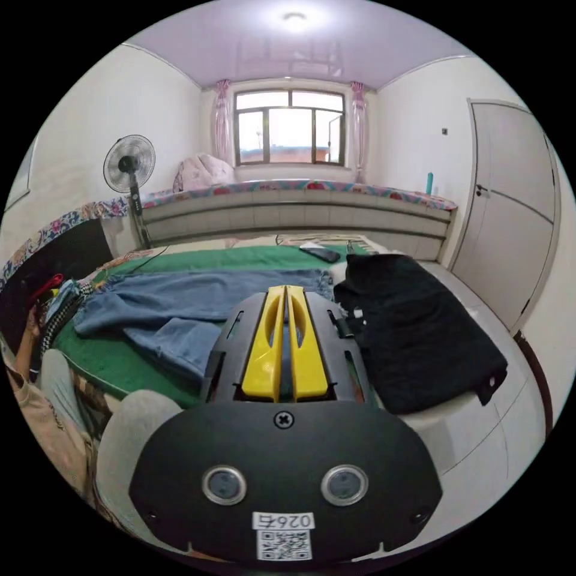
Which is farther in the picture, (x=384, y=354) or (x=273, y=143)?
(x=273, y=143)

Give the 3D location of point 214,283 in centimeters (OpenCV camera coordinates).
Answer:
(-28.5, -3.6, 61.2)

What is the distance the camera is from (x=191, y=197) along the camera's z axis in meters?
1.359

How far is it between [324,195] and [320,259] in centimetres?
102.2

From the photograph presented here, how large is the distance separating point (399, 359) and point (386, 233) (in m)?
1.712

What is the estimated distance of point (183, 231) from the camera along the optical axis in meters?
1.537

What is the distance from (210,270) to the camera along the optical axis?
2.280ft

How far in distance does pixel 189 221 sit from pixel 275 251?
1.286 meters

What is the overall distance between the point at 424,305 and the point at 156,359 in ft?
2.366

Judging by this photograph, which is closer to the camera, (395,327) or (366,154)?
(395,327)

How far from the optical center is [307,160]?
2788 millimetres

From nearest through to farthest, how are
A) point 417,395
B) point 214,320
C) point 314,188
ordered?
point 417,395 → point 214,320 → point 314,188

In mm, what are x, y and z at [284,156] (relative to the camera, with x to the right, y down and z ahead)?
(-84, -2742, 2728)

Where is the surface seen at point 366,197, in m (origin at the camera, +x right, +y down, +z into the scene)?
(0.770, -0.943, 1.397)

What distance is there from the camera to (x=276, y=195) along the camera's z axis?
141.4 centimetres

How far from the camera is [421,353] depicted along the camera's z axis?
289mm

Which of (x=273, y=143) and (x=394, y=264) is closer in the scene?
(x=394, y=264)

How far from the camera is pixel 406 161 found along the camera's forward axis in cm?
180.4

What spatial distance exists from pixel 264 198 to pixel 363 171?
273.3 centimetres

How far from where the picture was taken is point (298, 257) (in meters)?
0.769

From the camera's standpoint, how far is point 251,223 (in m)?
1.546

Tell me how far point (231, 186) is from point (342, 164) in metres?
2.780

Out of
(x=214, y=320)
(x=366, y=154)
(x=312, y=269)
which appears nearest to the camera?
(x=214, y=320)
